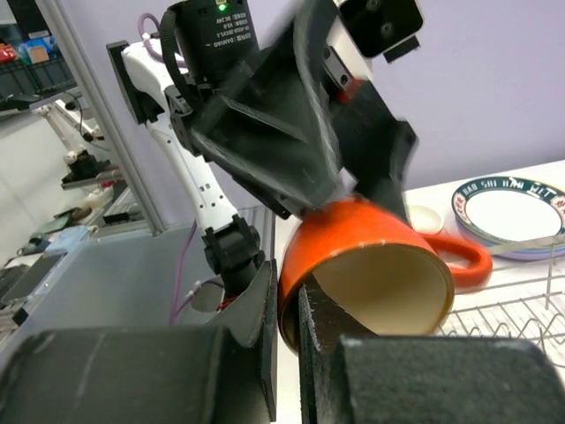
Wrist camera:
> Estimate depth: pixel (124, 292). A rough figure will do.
around 697 mm
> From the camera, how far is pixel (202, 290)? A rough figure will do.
around 649 mm
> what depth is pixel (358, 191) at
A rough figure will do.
around 204 mm
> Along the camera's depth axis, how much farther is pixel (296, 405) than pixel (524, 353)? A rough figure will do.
around 407 mm
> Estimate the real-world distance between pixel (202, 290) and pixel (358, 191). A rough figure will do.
around 512 mm
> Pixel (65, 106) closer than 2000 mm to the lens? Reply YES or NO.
YES
